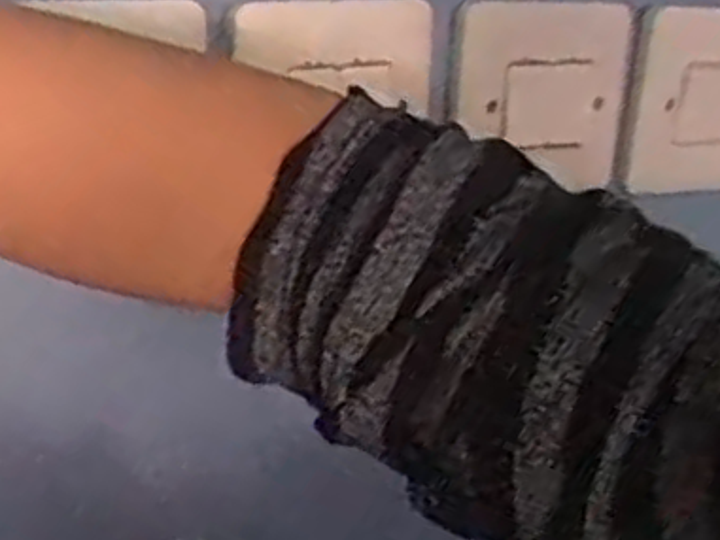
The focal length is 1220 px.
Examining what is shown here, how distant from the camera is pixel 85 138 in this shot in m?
0.305

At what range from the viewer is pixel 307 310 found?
318 millimetres

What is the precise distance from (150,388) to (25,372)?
0.140 ft

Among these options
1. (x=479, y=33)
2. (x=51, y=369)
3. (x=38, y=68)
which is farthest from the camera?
(x=479, y=33)

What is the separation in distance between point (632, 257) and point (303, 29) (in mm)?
186

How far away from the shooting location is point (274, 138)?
31.9 centimetres

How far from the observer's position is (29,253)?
1.060 ft

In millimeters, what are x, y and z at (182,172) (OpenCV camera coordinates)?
(-45, -24, 310)

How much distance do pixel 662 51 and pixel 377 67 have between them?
13.6 centimetres

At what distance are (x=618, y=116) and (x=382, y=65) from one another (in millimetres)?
117

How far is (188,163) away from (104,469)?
0.552ft

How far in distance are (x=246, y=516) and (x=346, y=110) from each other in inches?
7.03

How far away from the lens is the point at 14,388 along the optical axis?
1.378 feet

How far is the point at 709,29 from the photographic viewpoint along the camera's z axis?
20.61 inches

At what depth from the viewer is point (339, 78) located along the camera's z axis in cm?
45.2

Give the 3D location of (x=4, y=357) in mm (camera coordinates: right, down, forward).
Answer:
(-121, 30, 414)

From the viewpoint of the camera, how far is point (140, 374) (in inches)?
16.62

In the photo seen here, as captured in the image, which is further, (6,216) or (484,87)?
(484,87)

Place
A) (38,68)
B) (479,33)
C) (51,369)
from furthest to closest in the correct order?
(479,33)
(51,369)
(38,68)

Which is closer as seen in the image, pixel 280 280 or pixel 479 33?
pixel 280 280

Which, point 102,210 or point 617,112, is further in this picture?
point 617,112

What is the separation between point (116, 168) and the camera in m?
0.310

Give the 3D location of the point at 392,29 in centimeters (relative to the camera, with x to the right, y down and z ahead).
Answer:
(1.2, -8.9, 45.6)
